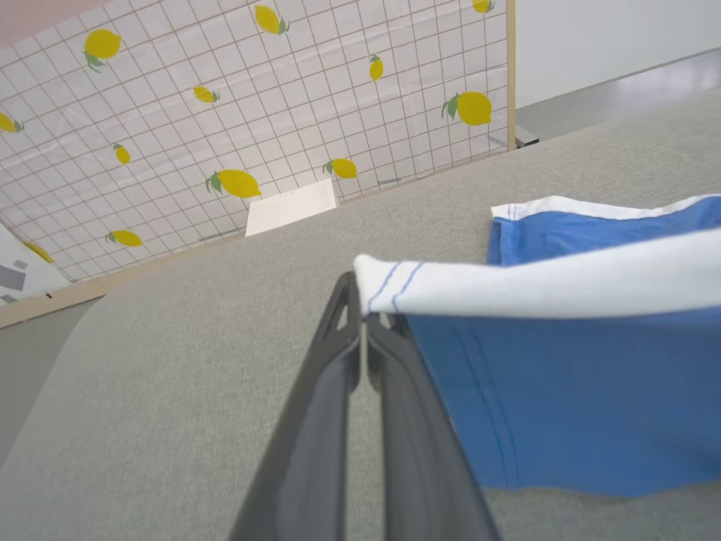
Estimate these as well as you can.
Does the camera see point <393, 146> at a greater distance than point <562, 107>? no
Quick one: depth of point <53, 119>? approximately 700 mm
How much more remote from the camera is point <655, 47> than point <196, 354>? approximately 674 mm
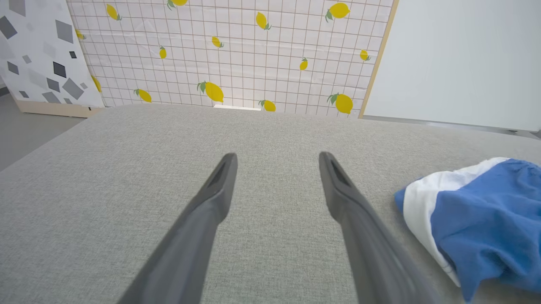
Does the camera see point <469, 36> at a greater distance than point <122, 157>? yes
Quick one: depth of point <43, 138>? approximately 910 mm
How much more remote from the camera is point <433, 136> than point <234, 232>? approximately 192 mm
